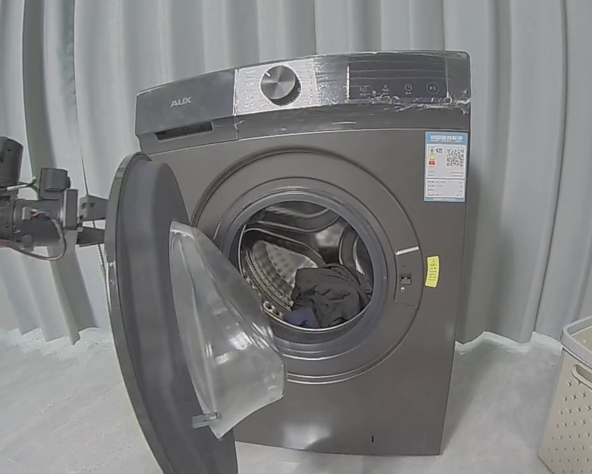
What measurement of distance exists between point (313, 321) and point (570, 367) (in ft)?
1.81

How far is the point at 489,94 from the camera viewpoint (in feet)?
2.97

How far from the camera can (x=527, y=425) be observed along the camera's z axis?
65.8 centimetres

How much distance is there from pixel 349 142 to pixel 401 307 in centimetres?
29.5

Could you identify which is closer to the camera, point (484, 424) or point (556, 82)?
point (484, 424)

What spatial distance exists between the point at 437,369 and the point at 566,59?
1.05 m

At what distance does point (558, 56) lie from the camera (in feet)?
2.66

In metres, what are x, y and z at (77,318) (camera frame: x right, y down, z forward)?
(-1.012, 0.320, 1.409)

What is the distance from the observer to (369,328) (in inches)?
23.68

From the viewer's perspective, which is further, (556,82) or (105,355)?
(105,355)

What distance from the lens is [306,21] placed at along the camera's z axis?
1.03 metres

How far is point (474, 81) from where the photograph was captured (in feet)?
3.02

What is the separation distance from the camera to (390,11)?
3.093 ft

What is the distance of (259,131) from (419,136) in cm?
25.6

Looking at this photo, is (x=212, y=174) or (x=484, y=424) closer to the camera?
(x=212, y=174)

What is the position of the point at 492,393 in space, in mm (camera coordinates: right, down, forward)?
(580, 454, 815)

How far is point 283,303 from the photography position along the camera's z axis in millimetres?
833

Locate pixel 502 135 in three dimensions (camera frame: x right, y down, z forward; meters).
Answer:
(0.639, -0.356, 0.958)

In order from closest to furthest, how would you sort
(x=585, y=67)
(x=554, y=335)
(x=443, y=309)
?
(x=443, y=309), (x=585, y=67), (x=554, y=335)

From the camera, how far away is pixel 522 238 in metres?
1.00

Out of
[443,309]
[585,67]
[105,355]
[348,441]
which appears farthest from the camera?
[105,355]

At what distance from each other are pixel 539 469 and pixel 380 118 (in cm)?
82.2

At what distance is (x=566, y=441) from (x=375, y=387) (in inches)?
17.36
